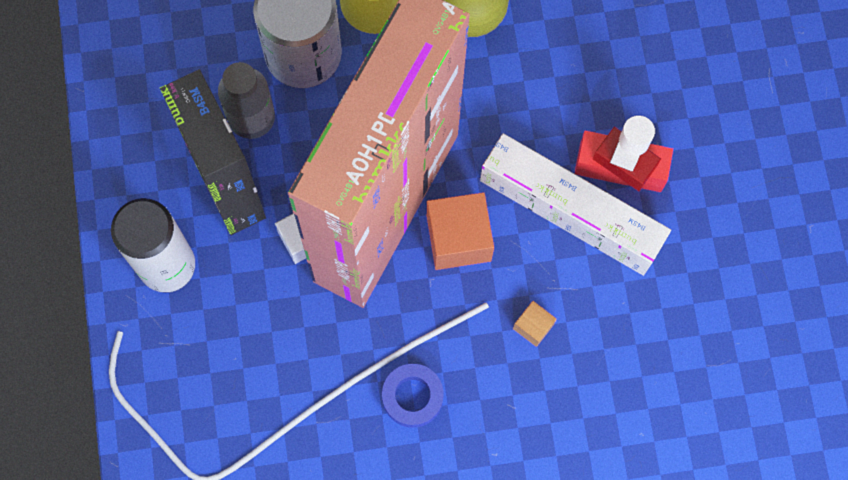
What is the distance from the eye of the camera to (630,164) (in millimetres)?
1290

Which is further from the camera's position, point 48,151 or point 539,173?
point 48,151

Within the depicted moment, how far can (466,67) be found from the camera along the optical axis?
4.572 ft

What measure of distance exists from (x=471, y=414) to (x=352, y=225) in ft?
1.027

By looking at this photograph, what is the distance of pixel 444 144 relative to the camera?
1317 mm

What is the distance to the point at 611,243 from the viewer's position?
4.297ft

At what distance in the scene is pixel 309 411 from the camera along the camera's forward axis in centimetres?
130.1

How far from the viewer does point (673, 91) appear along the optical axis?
1389 millimetres

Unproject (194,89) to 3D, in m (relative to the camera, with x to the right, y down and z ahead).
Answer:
(-0.189, -0.124, 1.192)

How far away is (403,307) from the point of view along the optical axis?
4.370 feet

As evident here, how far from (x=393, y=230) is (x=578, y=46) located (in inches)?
11.10

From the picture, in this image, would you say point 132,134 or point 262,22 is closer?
point 262,22

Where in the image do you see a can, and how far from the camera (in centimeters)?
(299, 39), 128.1 centimeters

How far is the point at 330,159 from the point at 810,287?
1.700 feet

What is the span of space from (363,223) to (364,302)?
22.8cm

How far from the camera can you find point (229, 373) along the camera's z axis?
1.314 metres

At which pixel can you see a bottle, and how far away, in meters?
(246, 101), 1.296 meters

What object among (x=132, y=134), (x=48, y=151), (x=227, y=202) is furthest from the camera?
(x=48, y=151)

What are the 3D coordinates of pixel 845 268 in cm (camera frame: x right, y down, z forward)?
(39.3, 2.7, 134.6)
